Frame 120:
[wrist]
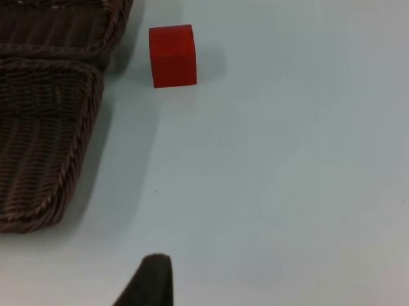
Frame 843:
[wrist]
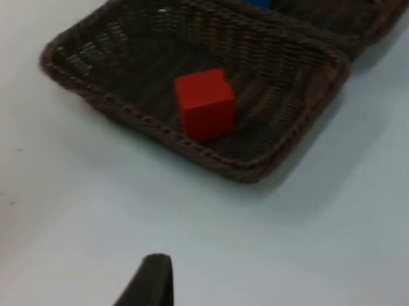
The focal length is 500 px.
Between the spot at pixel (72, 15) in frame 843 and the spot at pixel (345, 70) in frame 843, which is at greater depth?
spot at pixel (72, 15) in frame 843
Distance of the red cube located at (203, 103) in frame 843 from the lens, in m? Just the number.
0.476
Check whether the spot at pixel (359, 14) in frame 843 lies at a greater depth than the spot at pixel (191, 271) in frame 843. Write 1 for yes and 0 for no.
1
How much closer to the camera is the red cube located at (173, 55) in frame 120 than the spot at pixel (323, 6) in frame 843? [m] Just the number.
0.116
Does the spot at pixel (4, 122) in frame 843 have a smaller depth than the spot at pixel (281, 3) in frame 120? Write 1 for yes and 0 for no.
1
